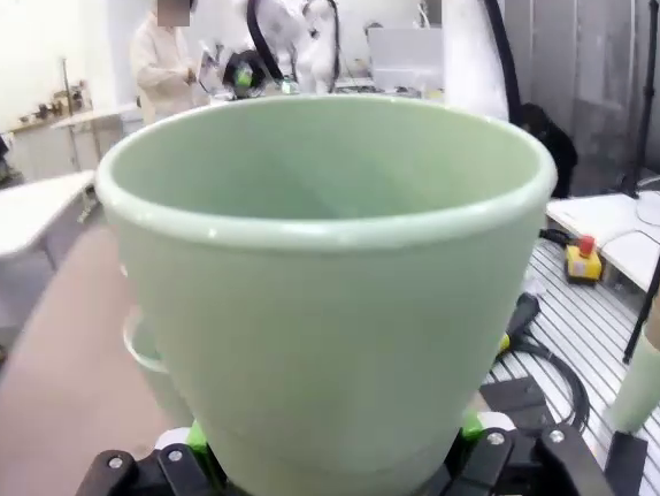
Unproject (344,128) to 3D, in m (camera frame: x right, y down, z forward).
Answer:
(0.004, -0.033, 0.111)

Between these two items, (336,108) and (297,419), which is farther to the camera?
(336,108)

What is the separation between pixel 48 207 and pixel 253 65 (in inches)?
31.71

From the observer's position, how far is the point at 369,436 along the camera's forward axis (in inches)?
2.64

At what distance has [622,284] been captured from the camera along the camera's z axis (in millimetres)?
795

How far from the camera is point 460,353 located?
2.45 inches

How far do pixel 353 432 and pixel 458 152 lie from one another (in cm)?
6.8

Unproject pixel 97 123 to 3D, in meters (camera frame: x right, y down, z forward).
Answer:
(-2.322, -1.243, 3.599)

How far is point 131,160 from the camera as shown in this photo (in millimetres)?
75

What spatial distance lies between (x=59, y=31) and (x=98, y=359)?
14.101 feet

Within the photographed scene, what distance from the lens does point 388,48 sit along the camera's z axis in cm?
214.7

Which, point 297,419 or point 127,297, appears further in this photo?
point 127,297

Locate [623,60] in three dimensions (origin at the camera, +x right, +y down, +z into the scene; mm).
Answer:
(1913, -1228, 2047)

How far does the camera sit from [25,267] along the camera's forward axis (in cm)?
207.0

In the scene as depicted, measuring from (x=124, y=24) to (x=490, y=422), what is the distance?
480.2 cm

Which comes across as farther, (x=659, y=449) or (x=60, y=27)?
(x=60, y=27)

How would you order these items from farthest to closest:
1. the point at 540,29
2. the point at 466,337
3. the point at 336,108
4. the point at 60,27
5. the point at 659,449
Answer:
the point at 60,27
the point at 540,29
the point at 659,449
the point at 336,108
the point at 466,337

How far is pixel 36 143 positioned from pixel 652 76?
473.0 cm

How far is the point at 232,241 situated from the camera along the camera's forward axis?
4.6 cm

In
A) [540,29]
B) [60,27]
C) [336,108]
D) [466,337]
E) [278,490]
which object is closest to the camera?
[466,337]

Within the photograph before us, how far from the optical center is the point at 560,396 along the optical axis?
562 millimetres

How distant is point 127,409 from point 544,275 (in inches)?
33.24

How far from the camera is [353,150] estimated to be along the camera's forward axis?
0.372 ft
